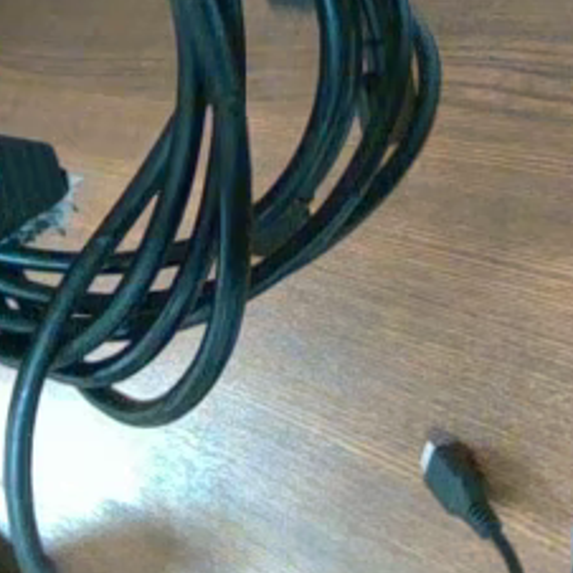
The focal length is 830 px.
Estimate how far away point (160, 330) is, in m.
0.178
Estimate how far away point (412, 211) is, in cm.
40.7
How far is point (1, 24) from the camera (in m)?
0.724
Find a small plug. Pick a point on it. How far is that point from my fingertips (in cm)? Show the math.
Where the fingertips would meet: pixel (237, 548), depth ≈ 9.5 cm
Small plug: pixel (457, 485), depth ≈ 34.0 cm
Ahead = object depth - fingertip depth = 34.0 - 9.5 = 24.5 cm
Right of the fingertips ≈ 9.1 cm
Down from the fingertips ≈ 6.4 cm
Straight-line distance = √(ahead² + right² + down²) = √(24.5² + 9.1² + 6.4²) = 26.9 cm
